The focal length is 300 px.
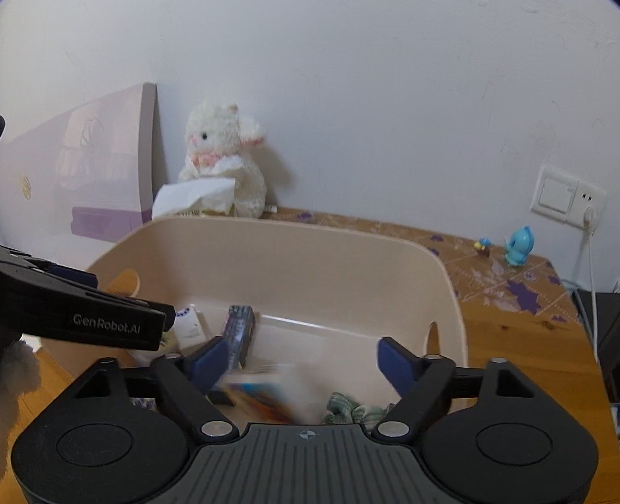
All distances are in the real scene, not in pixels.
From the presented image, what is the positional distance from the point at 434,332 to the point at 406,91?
1.282ft

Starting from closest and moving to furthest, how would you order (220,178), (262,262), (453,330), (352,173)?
(453,330) < (262,262) < (220,178) < (352,173)

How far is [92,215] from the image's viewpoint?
2.131 feet

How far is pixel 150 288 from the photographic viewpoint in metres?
0.297

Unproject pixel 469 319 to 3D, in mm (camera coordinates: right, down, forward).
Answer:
(200, 82, 331)

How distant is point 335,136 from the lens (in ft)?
1.635

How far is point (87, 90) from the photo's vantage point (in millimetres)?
570

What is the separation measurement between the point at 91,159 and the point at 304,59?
573mm

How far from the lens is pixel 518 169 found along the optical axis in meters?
0.416

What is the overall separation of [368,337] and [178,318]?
0.691 ft

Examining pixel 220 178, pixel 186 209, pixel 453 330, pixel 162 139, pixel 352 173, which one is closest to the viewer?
pixel 453 330

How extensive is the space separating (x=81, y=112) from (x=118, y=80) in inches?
5.90

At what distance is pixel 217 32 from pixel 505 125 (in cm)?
54.4

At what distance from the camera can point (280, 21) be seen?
41.0 centimetres

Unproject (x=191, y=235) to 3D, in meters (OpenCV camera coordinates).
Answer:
(-0.124, -0.018, 0.299)

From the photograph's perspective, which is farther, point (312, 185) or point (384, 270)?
point (312, 185)

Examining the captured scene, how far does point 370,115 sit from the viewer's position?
461mm

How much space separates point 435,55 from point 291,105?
265 mm

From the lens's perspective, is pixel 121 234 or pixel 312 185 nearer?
pixel 312 185

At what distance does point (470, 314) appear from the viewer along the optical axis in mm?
340

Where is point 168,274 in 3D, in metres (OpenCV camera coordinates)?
(-0.162, 0.023, 0.314)

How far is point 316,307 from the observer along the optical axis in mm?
307

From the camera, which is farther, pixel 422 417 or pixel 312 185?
pixel 312 185
